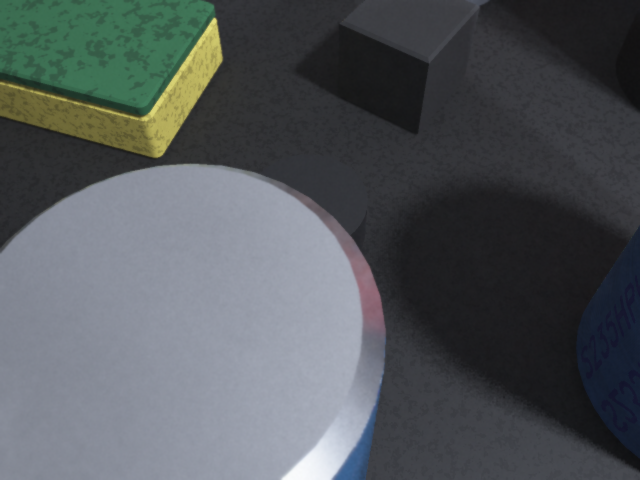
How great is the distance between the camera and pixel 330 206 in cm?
23.8

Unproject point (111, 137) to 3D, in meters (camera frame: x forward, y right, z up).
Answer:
(0.273, -0.084, 0.041)

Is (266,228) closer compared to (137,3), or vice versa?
(266,228)

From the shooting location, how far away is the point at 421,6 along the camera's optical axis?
26.7 centimetres

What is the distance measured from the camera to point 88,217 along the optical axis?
0.405 ft

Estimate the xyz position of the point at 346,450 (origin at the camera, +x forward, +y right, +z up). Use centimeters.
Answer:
(10.3, 0.4, -3.2)

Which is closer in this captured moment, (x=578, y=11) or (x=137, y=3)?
(x=137, y=3)

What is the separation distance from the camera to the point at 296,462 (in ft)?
0.322

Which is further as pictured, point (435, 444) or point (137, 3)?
point (137, 3)

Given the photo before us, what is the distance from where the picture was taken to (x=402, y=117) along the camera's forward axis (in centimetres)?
28.0

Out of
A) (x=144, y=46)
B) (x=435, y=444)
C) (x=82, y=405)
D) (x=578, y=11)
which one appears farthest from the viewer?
(x=578, y=11)

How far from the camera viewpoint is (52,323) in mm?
111

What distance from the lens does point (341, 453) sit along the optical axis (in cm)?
10.2

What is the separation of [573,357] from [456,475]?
58mm

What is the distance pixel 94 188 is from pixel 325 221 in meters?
0.044

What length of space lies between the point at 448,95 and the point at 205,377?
8.52 inches

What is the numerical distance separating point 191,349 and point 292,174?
0.145 metres

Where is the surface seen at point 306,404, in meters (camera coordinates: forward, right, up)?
(0.103, -0.002, -0.025)

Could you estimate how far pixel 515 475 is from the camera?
20.4 centimetres

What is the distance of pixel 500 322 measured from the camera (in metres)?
0.233

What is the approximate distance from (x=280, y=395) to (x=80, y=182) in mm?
194

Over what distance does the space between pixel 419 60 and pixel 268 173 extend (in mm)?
70

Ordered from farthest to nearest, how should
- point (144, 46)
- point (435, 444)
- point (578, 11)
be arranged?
point (578, 11) → point (144, 46) → point (435, 444)
